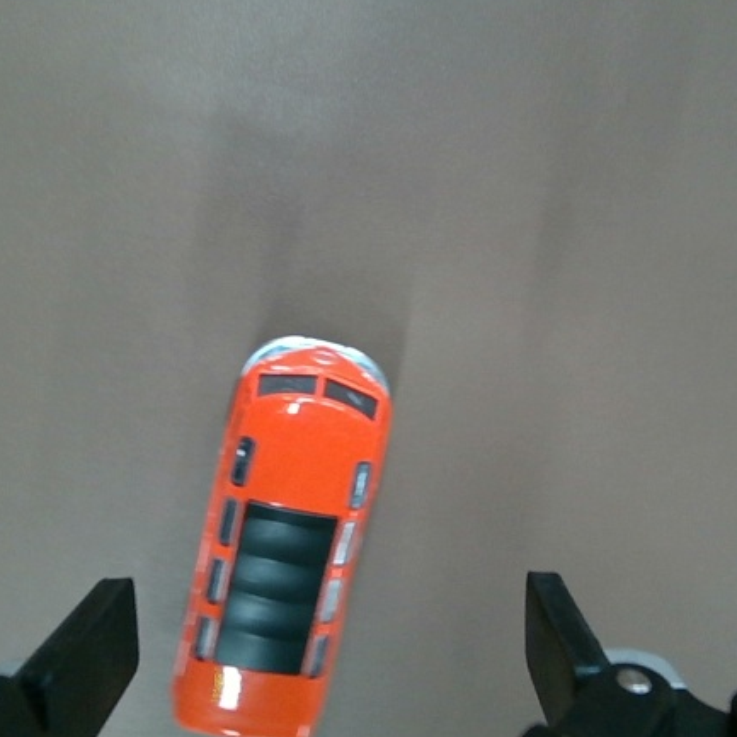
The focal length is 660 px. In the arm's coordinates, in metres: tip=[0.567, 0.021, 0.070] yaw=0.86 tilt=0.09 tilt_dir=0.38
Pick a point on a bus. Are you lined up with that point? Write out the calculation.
Bus: at (286, 540)
Spot straight below the gripper: (333, 543)
Error right in the image ≈ -0.014 m
Error up in the image ≈ 0.002 m
Image right, in the arm's axes = (cos(yaw), sin(yaw)) = (cos(0.86), sin(0.86)) = (0.652, 0.758)
Image up, in the arm's axes = (-sin(yaw), cos(yaw)) = (-0.758, 0.652)
Move = error right × image right + error up × image up = -0.014 × (0.652, 0.758) + 0.002 × (-0.758, 0.652) = (-0.011, -0.009) m
Target = tip + move = (0.567, 0.021) + (-0.011, -0.009) = (0.556, 0.012) m
Length of the move = √((-0.011)² + (-0.009)²) = 0.014 m
Lined up (within 0.02 m)? 0.014 < 0.02, so yes
